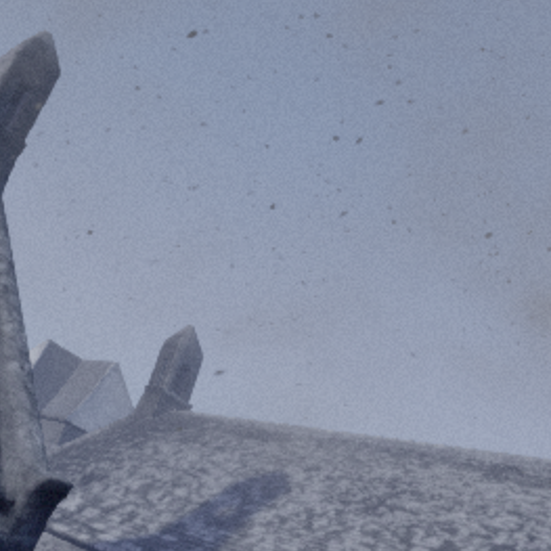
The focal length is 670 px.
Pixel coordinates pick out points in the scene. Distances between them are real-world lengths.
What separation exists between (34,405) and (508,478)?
15.1 metres

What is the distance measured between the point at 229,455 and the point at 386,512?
22.1ft

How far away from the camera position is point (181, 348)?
3124 centimetres

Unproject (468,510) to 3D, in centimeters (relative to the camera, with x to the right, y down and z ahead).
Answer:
(441, 563, 1896)

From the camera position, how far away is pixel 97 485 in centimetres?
2353

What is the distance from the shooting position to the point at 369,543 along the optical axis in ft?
58.2

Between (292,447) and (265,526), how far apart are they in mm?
5440

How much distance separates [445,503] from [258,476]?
5.61 metres

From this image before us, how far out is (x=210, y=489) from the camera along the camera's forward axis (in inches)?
861

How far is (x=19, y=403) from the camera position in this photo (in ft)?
28.5

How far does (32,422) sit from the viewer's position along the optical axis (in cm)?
859

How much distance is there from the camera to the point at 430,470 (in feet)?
70.5

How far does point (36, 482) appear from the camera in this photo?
7.64 meters

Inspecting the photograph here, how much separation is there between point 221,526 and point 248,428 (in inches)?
293

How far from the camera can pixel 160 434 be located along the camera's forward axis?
27.4 metres

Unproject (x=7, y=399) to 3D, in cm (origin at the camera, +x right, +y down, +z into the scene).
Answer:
(-363, 166, 869)

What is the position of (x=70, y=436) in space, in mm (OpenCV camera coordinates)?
(-10619, 8135, 33809)

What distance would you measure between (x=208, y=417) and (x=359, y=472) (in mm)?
8543
